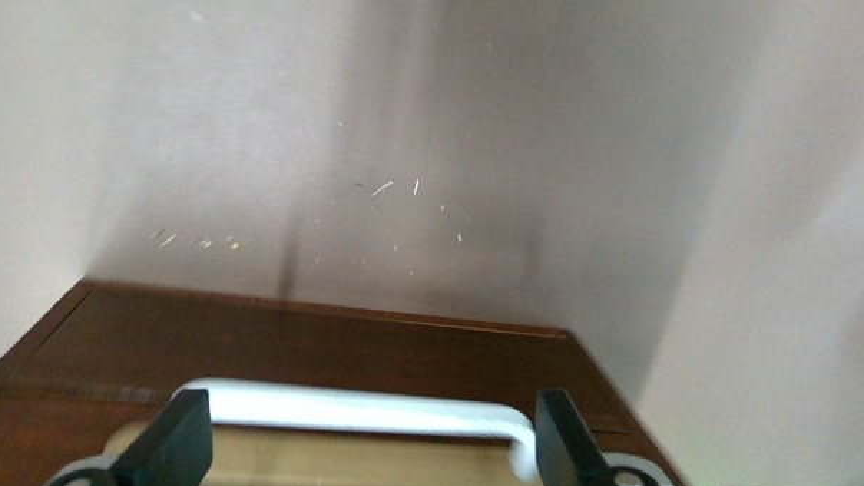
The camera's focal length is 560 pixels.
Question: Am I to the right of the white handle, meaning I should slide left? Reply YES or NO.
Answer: YES.

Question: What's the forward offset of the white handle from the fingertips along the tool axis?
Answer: Approximately 77 millimetres.

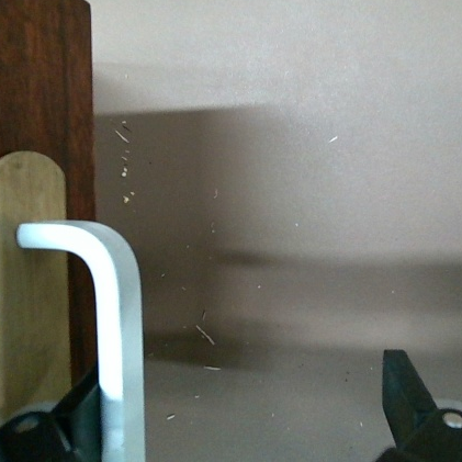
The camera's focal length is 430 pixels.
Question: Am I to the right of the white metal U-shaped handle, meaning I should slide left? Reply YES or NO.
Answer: YES.

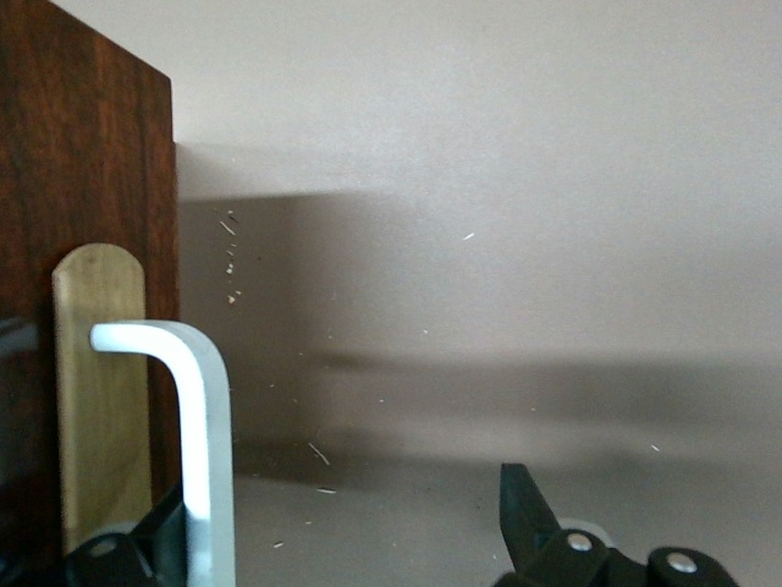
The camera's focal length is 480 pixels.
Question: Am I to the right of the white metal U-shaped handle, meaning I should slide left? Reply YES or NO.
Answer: YES.

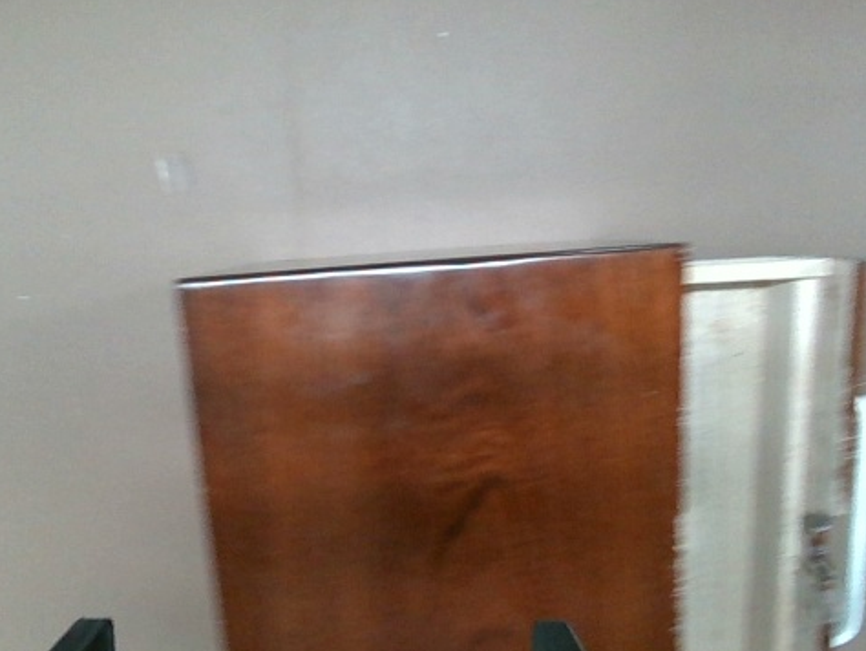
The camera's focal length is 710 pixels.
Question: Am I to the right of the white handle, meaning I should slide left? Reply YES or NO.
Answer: NO.

